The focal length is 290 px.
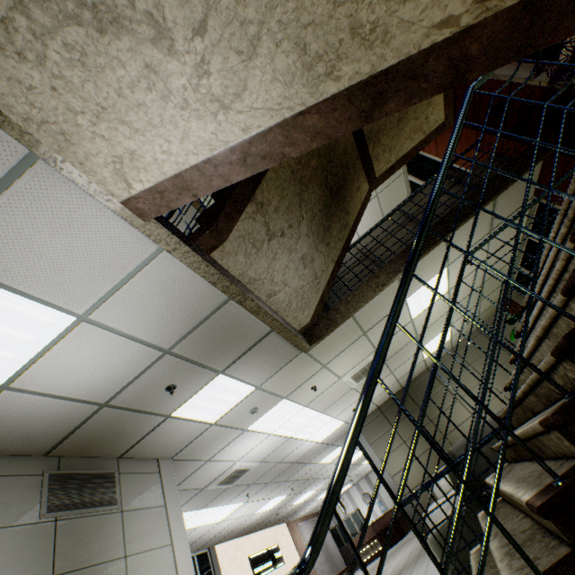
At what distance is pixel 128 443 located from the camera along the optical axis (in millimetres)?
4098

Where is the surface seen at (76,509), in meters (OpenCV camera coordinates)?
(-2.45, 2.58, 3.34)

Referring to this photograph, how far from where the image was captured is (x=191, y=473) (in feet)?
19.0

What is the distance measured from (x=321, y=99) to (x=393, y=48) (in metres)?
0.37

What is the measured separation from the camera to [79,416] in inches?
131

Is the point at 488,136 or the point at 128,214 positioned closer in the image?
the point at 128,214

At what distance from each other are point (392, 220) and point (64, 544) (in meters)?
6.48

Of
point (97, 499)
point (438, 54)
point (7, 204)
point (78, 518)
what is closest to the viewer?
point (438, 54)

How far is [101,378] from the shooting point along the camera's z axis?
3.13 m

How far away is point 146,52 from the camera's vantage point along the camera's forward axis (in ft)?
4.28

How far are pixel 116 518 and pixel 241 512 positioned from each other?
737 centimetres

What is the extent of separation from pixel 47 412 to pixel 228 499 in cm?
676

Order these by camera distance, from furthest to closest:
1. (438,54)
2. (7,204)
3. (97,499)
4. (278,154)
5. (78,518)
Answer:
(97,499)
(78,518)
(7,204)
(278,154)
(438,54)

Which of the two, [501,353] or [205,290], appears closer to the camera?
[205,290]

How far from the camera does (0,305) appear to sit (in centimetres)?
221

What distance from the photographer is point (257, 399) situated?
5.12 m

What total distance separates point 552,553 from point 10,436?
14.5 ft

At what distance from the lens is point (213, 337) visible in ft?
11.7

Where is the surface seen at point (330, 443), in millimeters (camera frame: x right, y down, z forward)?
(1390, 5079, 9367)

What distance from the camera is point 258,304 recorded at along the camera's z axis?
3.45 meters

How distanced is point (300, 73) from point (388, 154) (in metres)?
4.67

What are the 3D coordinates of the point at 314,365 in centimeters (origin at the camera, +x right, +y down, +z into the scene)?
(51, 145, 536)

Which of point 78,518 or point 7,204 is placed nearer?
point 7,204
